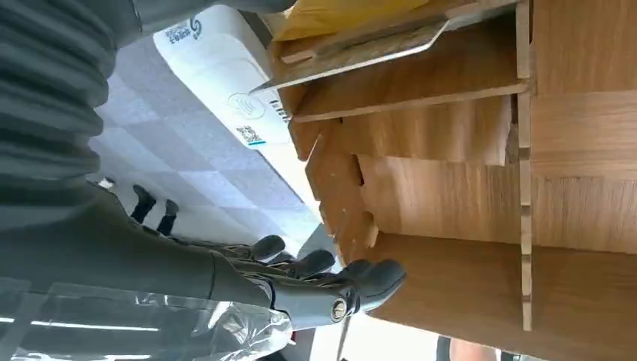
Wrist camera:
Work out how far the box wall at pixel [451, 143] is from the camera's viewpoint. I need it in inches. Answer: The box wall at pixel [451, 143] appears at a camera distance of 6 in.
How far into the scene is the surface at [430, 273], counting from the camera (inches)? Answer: The range from the camera to the surface at [430, 273] is 8 in.
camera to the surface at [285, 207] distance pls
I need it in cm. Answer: From the lens, the surface at [285, 207] is about 237 cm away.
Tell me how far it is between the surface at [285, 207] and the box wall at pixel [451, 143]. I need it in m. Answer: The actual distance between the surface at [285, 207] and the box wall at pixel [451, 143] is close to 2.24 m.
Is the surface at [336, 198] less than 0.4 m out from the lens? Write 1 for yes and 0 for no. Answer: 1
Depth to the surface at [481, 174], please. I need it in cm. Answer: In this image, the depth of the surface at [481, 174] is roughly 18 cm.
